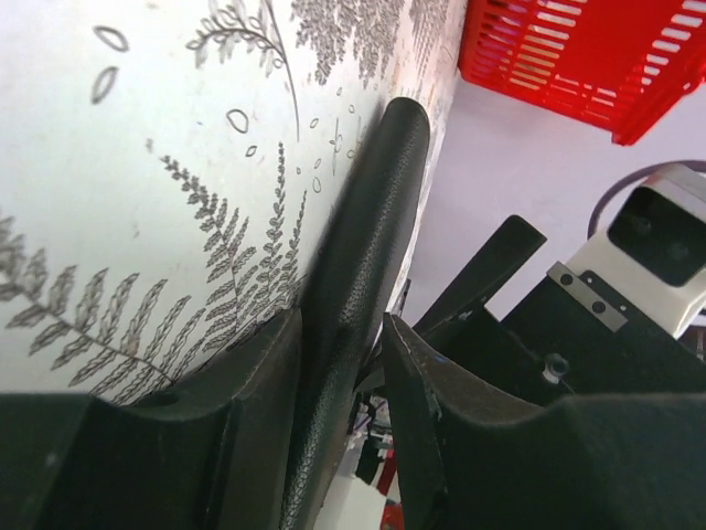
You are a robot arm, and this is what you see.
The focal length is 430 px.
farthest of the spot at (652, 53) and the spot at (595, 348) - The spot at (652, 53)
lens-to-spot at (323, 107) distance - 12.9 cm
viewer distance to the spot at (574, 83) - 50.5 cm
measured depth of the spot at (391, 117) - 18.9 cm
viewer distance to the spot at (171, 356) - 8.4 cm
